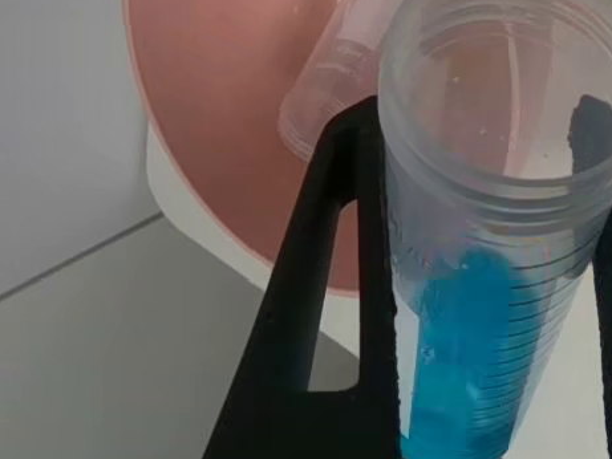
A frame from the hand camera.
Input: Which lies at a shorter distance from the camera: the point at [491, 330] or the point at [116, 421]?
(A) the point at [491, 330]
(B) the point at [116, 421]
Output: A
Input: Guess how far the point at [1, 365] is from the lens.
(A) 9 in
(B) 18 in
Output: B
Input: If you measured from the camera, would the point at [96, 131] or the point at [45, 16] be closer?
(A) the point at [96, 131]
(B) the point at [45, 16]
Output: B
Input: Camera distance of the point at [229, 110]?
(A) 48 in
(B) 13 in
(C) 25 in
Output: B
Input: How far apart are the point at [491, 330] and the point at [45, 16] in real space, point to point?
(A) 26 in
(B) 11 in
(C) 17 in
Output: B
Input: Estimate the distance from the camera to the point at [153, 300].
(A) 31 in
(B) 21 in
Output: B
